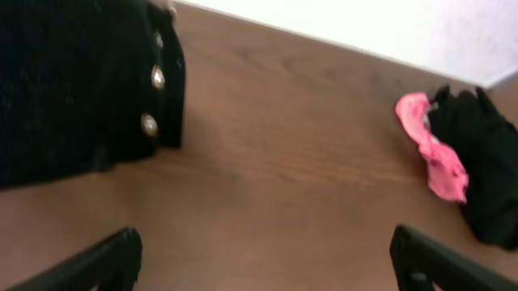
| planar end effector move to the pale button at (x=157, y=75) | left 12.7 cm, up 0.8 cm |
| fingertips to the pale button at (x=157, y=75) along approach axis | 25.6 cm |
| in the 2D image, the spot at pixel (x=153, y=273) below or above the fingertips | below |
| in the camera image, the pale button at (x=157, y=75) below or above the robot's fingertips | above |
